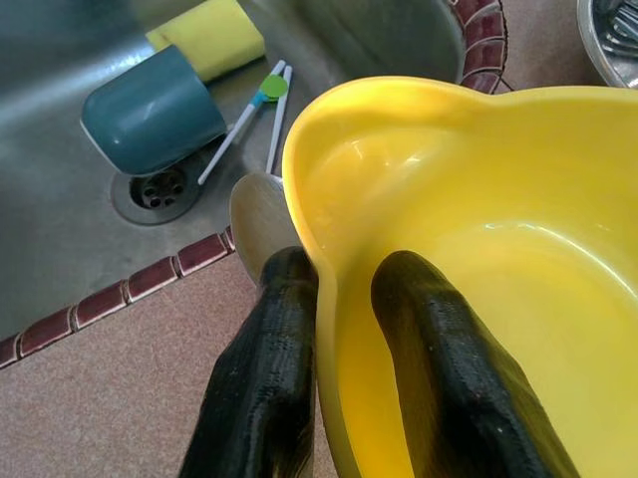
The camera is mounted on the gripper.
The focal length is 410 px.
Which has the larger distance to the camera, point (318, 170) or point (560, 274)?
point (560, 274)
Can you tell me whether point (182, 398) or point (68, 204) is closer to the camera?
point (182, 398)
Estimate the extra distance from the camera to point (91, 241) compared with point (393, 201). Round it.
approximately 8 inches
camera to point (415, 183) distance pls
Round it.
approximately 5 inches
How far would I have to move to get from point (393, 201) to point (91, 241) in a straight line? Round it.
approximately 12 inches
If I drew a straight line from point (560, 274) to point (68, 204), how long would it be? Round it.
approximately 15 inches
